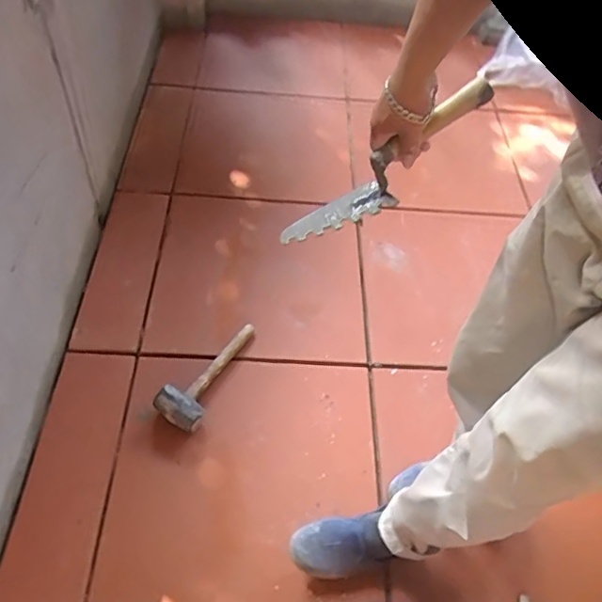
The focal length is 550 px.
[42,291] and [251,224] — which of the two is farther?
[251,224]

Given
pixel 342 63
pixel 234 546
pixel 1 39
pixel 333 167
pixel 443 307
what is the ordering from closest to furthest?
1. pixel 1 39
2. pixel 234 546
3. pixel 443 307
4. pixel 333 167
5. pixel 342 63

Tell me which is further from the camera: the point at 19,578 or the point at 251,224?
the point at 251,224

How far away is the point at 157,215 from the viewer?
1430mm

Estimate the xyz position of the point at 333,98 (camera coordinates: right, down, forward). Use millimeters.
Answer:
(107, -666, 1799)

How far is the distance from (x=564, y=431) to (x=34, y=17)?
1035 millimetres

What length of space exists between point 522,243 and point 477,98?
21.8cm

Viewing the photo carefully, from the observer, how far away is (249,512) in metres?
1.013

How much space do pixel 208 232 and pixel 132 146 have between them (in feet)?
1.266

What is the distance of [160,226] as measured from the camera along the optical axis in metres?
1.414

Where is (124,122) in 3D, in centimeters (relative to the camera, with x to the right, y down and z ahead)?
(-48.8, -49.4, 151.7)

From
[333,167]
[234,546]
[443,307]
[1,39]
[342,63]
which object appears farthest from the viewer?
[342,63]

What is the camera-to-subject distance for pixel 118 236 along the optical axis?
1.359 meters

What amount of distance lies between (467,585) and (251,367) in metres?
0.578

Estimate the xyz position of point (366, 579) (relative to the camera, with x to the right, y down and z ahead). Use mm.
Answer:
(115, 490, 962)

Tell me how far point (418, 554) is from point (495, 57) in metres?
1.753

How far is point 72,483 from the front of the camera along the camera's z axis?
99.4 cm

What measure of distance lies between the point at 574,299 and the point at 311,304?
80.7 centimetres

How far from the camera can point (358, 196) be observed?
2.477 ft

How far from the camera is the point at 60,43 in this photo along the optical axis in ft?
3.464

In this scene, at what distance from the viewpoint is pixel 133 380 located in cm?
113.5

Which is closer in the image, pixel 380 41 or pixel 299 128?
pixel 299 128

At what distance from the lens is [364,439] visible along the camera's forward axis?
111.5 centimetres
